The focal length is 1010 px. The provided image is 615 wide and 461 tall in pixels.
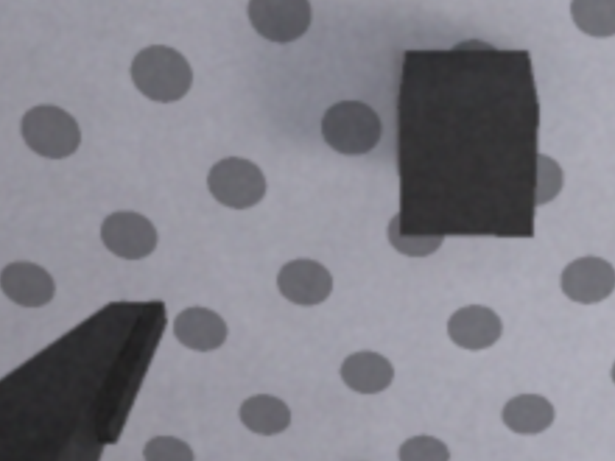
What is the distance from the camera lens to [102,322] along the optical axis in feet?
0.481

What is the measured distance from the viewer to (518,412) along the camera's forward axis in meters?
0.499

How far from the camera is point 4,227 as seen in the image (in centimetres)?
48.1

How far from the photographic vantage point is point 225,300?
48.6cm

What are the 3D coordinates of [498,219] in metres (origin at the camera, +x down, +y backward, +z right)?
(-0.004, -0.379, 0.073)

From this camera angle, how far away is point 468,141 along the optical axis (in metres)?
0.364

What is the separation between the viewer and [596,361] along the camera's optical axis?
0.478 m

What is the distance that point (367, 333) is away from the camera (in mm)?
486

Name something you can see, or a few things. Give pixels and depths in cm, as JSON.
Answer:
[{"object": "block", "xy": [468, 143], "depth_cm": 36.4}]

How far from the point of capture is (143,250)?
0.477 meters
